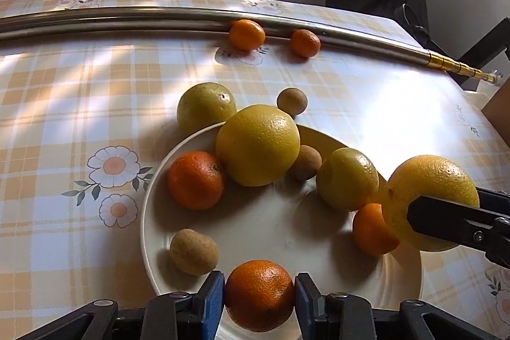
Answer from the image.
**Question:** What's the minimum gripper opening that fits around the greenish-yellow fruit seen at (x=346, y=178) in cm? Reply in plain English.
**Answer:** Just about 4.8 cm.

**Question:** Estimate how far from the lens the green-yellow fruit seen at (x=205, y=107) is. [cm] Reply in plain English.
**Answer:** About 24.4 cm.

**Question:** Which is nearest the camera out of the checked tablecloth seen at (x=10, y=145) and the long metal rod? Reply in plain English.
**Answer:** The checked tablecloth is closer.

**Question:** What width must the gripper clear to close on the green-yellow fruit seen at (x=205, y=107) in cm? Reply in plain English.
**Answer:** Just about 4.5 cm.

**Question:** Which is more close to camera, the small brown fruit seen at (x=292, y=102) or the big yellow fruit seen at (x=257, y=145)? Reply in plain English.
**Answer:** The big yellow fruit is closest.

